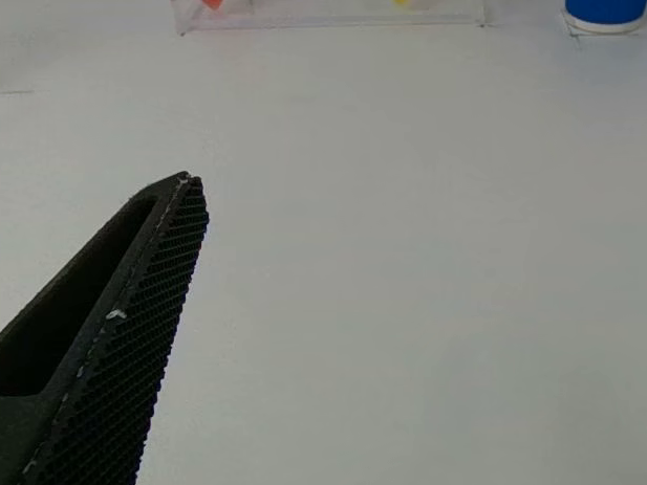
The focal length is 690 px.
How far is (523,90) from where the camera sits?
1.391 ft

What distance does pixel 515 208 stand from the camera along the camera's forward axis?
1.105ft

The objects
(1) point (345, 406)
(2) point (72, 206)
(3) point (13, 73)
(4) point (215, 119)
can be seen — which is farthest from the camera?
(3) point (13, 73)

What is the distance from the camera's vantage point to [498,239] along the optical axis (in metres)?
0.32

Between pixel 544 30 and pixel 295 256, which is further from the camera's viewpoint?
pixel 544 30

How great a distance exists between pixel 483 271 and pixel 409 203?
0.202 ft

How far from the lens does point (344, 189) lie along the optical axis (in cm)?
36.3

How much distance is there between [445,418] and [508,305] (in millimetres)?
64

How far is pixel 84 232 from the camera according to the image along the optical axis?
357mm

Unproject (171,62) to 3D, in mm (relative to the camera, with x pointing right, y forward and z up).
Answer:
(-106, 497, 128)

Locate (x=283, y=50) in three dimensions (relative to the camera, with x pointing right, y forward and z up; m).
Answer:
(-0.028, 0.498, 0.139)

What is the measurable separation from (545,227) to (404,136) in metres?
0.11

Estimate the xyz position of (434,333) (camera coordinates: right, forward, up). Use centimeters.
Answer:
(4.6, 28.1, -3.8)

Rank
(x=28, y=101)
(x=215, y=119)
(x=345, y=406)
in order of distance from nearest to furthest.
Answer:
(x=345, y=406) → (x=215, y=119) → (x=28, y=101)

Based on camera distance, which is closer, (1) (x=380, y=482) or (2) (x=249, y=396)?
(1) (x=380, y=482)

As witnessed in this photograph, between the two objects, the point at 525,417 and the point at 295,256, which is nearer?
the point at 525,417

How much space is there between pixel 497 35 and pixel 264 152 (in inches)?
8.33

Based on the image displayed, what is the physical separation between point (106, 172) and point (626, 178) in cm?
28.5

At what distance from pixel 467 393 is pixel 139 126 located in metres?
0.27

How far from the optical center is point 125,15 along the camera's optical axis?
1.879 ft

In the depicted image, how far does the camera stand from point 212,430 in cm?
25.9

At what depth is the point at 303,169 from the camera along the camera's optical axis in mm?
380

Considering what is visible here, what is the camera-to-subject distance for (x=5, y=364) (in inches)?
3.33
